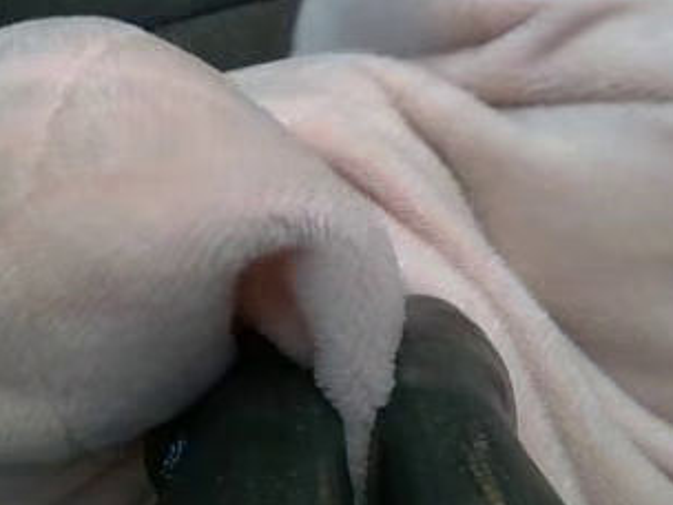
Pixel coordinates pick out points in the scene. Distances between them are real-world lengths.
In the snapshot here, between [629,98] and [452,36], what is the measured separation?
2.6cm

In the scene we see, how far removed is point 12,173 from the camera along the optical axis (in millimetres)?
67

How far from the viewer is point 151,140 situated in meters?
0.069

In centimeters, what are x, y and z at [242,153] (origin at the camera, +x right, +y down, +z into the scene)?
(-0.7, -0.8, 7.0)

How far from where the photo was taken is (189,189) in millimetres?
67

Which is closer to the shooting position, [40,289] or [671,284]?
[40,289]

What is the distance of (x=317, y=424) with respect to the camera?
66 millimetres

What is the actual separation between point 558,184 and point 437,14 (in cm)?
3.3

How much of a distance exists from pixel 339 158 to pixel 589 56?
0.036m

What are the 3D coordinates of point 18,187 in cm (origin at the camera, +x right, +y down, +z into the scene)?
(-2.4, -0.5, 6.7)

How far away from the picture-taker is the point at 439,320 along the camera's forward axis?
3.39 inches

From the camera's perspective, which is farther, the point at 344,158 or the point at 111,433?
the point at 344,158

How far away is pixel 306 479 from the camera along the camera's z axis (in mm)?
62

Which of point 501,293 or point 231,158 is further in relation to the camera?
point 501,293

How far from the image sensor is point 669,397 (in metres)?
0.110

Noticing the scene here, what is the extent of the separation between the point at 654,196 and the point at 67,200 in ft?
0.241

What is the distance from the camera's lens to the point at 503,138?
11.7 centimetres

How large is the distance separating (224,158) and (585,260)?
59mm

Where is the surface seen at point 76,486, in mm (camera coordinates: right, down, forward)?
(-27, 24, 91)

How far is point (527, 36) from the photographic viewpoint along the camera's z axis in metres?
0.121
